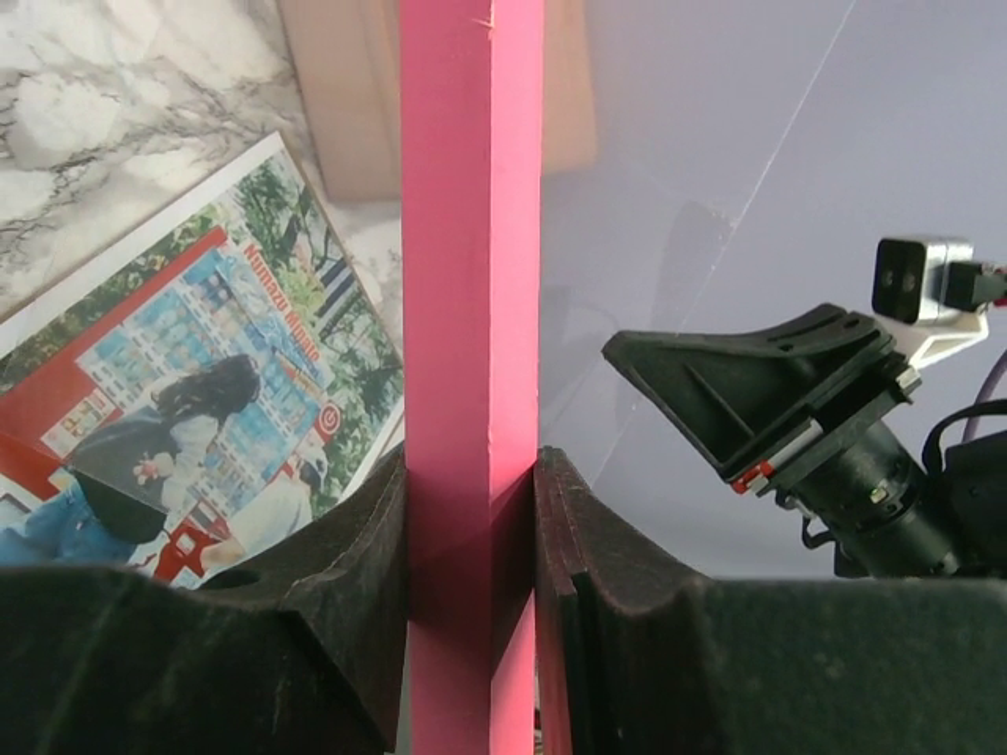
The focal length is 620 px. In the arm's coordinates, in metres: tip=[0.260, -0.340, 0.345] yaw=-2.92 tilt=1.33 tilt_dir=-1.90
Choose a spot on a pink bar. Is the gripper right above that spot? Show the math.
Pink bar: pixel (469, 54)
Where the gripper would land: left of the image
Gap right in the image ≈ -0.047 m, after correcting for the viewing angle (in raw pixels, the point is right of the landing spot)
Gap up in the image ≈ 0.071 m
Image right, in the arm's axes = (cos(yaw), sin(yaw)) = (cos(-2.92), sin(-2.92)) = (-0.976, -0.220)
Image up, in the arm's axes = (-sin(yaw), cos(yaw)) = (0.220, -0.976)
Move = gap right · image right + gap up · image up = -0.047 · (-0.976, -0.220) + 0.071 · (0.220, -0.976) = (0.061, -0.059) m
New position = tip + move = (0.260, -0.340) + (0.061, -0.059) = (0.321, -0.399) m
Distance to move = √(0.061² + (-0.059)²) = 0.085 m
Lined up (within 0.02 m)? 0.085 ≥ 0.02, so no
